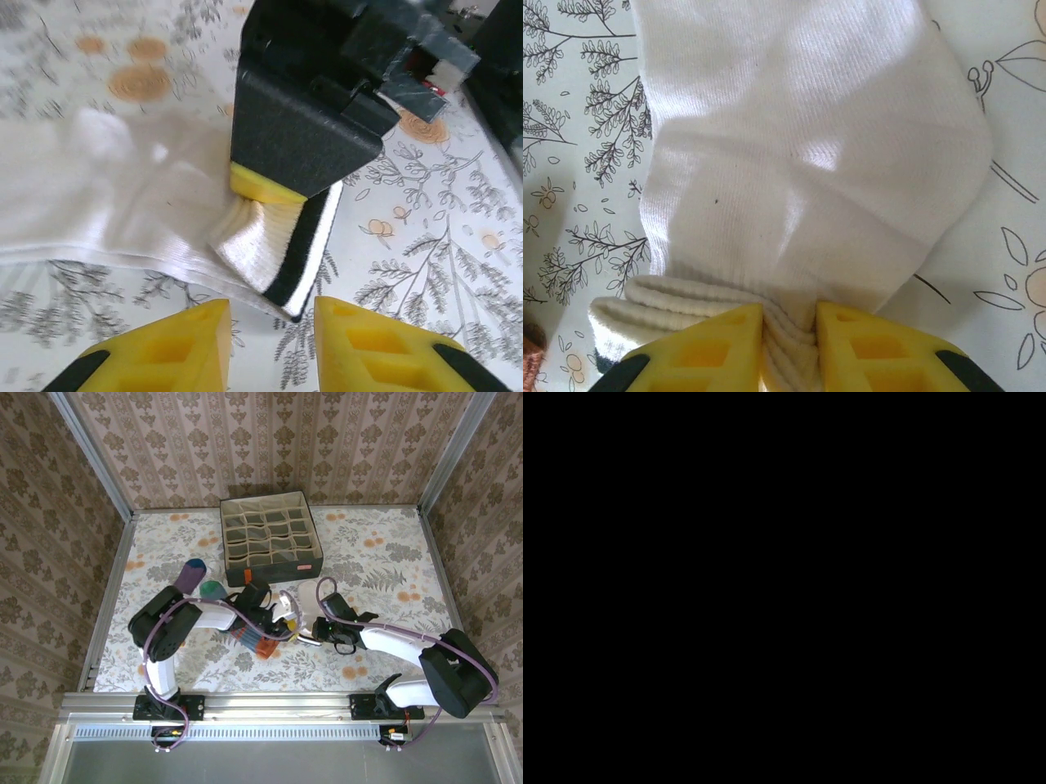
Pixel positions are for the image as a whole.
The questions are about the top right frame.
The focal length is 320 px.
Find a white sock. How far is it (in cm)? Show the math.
Location: (800, 163)
Edges: (650, 170), (963, 213)
Apparent size = sqrt((963 - 650)^2 + (213 - 170)^2) = 316 px
Real size ≈ 9.4 cm
Distance from the camera = focal length * real size / apparent size = 320 * 9.4 / 316 = 9.5 cm
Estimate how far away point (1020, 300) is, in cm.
7.9
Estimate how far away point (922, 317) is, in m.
0.088
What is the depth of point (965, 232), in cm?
8.2
